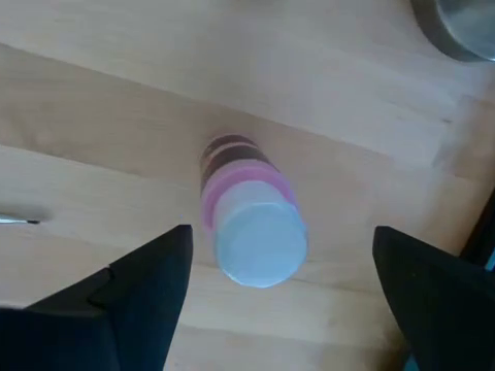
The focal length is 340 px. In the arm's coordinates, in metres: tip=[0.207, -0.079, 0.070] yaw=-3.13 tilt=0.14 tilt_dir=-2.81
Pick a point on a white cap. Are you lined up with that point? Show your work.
White cap: at (256, 236)
Going straight down, the gripper lands at: (287, 240)
Error right in the picture: about -0.013 m
Error up in the picture: about 0.009 m
Picture right, in the arm's axes = (cos(yaw), sin(yaw)) = (cos(-3.13), sin(-3.13)) = (-1.000, -0.012)
Picture up, in the arm's axes = (-sin(yaw), cos(yaw)) = (0.012, -1.000)
Move = error right * picture right + error up * picture up = -0.013 * (-1.000, -0.012) + 0.009 * (0.012, -1.000) = (0.013, -0.009) m
New position = tip + move = (0.207, -0.079) + (0.013, -0.009) = (0.220, -0.088) m
Length of the move = sqrt(0.013^2 + (-0.009)^2) = 0.016 m
Lined up (within 0.02 m)? 0.016 < 0.02, so yes
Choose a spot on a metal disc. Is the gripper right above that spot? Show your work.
Metal disc: at (494, 25)
Going straight down, the gripper lands at: (287, 240)
Error right in the picture: about 0.119 m
Error up in the picture: about 0.076 m
Picture right, in the arm's axes = (cos(yaw), sin(yaw)) = (cos(-3.13), sin(-3.13)) = (-1.000, -0.012)
Picture up, in the arm's axes = (-sin(yaw), cos(yaw)) = (0.012, -1.000)
Move = error right * picture right + error up * picture up = 0.119 * (-1.000, -0.012) + 0.076 * (0.012, -1.000) = (-0.118, -0.077) m
New position = tip + move = (0.207, -0.079) + (-0.118, -0.077) = (0.089, -0.156) m
Length of the move = sqrt((-0.118)^2 + (-0.077)^2) = 0.141 m
Lined up (within 0.02 m)? 0.141 >= 0.02, so no
